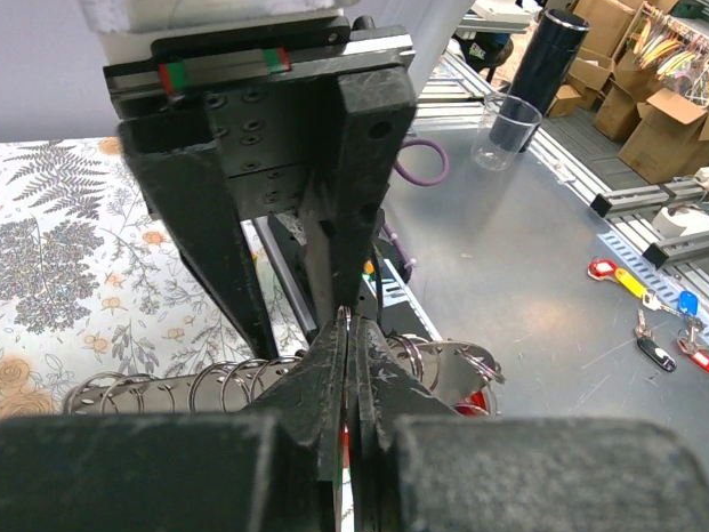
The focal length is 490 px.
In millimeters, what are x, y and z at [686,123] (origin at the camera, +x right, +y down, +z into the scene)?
(1653, -708, 2400)

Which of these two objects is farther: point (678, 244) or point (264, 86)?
point (678, 244)

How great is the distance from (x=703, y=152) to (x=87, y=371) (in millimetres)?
3088

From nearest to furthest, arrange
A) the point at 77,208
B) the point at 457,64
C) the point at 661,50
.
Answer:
the point at 77,208
the point at 457,64
the point at 661,50

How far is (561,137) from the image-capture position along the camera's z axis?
2.823 metres

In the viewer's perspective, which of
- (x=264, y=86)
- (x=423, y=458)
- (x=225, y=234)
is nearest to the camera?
(x=423, y=458)

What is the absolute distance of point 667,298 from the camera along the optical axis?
2.080ft

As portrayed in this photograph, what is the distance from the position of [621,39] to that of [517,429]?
3.751 m

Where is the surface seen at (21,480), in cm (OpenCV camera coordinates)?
(-2.1, 1.3, 3.1)

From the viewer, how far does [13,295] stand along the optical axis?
441 millimetres

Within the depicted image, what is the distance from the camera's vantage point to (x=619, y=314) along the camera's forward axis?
0.591 metres

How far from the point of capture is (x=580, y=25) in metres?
0.686

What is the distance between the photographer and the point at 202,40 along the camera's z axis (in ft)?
0.382

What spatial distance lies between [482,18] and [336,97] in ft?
4.423

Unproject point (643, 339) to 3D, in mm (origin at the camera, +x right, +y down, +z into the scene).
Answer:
(337, 86, 564)

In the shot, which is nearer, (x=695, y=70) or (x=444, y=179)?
(x=444, y=179)

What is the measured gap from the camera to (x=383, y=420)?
2.91 inches

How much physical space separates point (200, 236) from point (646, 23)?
3.835 m

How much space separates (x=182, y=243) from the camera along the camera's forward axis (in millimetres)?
136

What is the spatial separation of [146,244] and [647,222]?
0.722 metres

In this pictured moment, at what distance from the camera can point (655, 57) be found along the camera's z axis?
2.837 metres

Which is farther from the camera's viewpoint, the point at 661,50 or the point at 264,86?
the point at 661,50

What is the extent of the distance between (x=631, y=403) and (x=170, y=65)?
540mm
